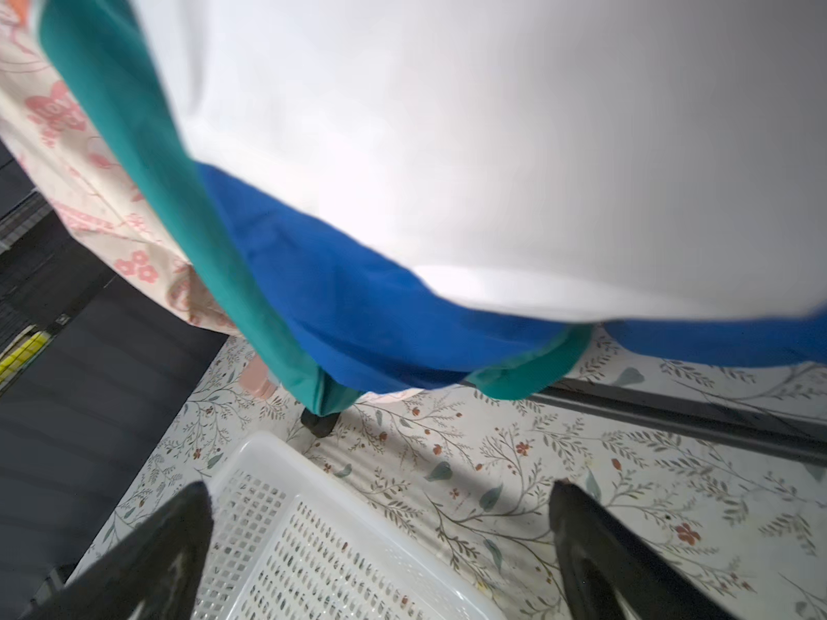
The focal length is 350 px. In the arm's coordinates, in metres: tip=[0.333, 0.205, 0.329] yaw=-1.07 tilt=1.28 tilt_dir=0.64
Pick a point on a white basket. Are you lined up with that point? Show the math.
White basket: at (306, 556)
Where the gripper would land if lowered straight down: below the image
Error right in the image ≈ -0.247 m
Error up in the image ≈ 0.063 m
Image right, in the arm's axes = (cos(yaw), sin(yaw)) = (cos(-1.07), sin(-1.07)) = (0.480, -0.877)
Image up, in the arm's axes = (-sin(yaw), cos(yaw)) = (0.877, 0.480)
Move = error right · image right + error up · image up = -0.247 · (0.480, -0.877) + 0.063 · (0.877, 0.480) = (-0.063, 0.247) m
Goal = tip + move = (0.333, 0.205) + (-0.063, 0.247) = (0.270, 0.452) m
Distance to move = √((-0.063)² + 0.247²) = 0.255 m
Lined up (within 0.02 m)? 0.255 ≥ 0.02, so no
